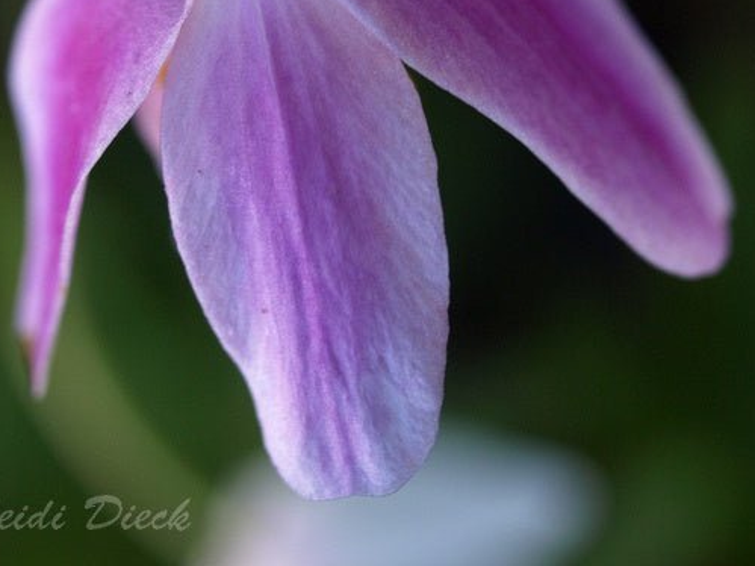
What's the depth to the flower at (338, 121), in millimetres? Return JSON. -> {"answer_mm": 127}
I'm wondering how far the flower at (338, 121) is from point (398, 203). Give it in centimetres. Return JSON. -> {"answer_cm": 0.5}
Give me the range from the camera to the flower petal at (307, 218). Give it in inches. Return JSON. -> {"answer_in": 4.9}
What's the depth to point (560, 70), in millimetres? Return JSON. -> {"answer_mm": 134}
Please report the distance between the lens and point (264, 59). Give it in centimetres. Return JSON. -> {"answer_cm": 12.9}
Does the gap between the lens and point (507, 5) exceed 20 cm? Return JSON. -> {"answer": false}
